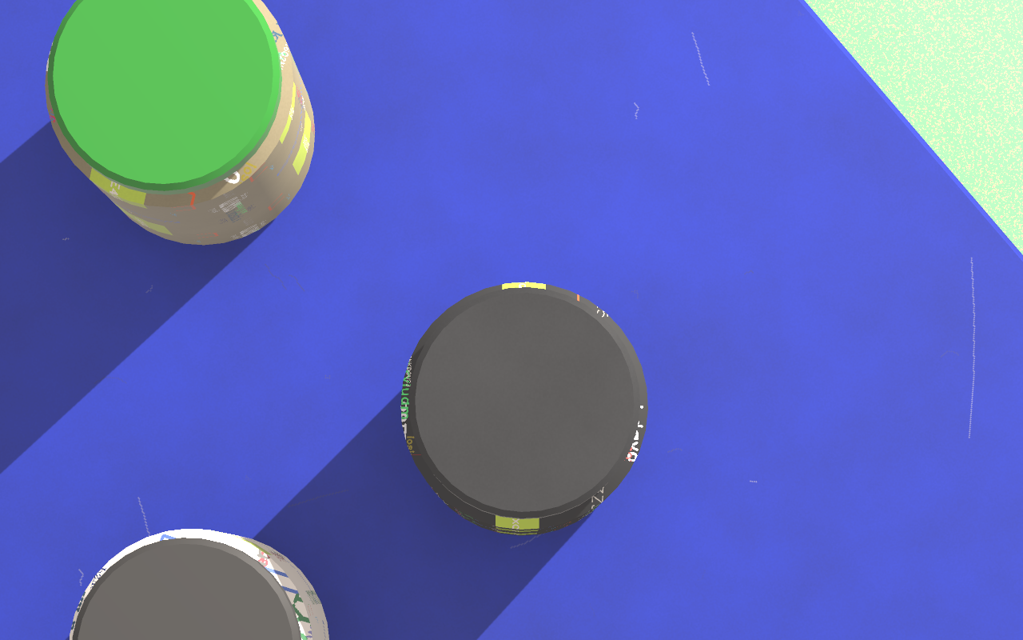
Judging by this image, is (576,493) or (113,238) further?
(113,238)

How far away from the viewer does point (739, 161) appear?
1.256 metres

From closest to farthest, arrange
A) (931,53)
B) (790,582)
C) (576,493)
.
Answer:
(576,493), (790,582), (931,53)

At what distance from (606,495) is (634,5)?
0.223m

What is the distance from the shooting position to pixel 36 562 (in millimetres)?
1246

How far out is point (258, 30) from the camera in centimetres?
110.9

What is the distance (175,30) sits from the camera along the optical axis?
1109 millimetres

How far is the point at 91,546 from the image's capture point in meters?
1.246

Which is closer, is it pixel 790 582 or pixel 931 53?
pixel 790 582

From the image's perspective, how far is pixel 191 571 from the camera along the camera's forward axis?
3.671 feet

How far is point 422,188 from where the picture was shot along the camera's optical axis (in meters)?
1.256

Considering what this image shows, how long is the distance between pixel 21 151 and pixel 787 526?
11.99 inches

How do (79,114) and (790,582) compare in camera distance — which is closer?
(79,114)

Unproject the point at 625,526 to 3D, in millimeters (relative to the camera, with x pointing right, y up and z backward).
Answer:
(40, -73, -1246)

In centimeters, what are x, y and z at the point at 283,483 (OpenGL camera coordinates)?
(-8.1, -5.8, -124.8)

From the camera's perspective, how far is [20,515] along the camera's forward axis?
1.247 meters

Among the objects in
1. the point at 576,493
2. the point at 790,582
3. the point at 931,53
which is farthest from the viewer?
the point at 931,53

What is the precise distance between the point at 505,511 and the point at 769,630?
0.181 metres

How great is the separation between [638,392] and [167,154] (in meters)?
0.166

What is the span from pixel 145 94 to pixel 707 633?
0.962 feet

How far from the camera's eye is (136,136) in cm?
110.7

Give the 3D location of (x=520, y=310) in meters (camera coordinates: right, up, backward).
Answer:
(0.003, 0.003, -1.101)

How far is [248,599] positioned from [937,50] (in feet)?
3.729
